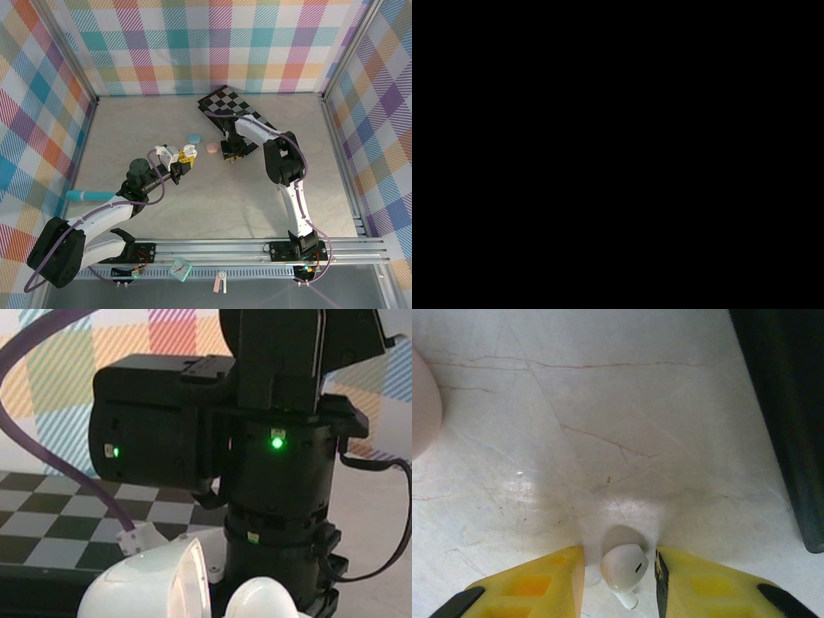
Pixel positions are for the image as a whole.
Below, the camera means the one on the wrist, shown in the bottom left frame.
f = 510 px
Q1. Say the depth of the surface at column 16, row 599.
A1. About 40.8 centimeters from the camera.

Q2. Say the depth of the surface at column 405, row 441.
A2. About 77.5 centimeters from the camera.

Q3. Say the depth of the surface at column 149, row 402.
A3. About 25.9 centimeters from the camera.

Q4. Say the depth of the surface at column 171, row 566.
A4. About 6.9 centimeters from the camera.

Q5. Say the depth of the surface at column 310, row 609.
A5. About 28.4 centimeters from the camera.

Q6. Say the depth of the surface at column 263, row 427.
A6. About 24.4 centimeters from the camera.

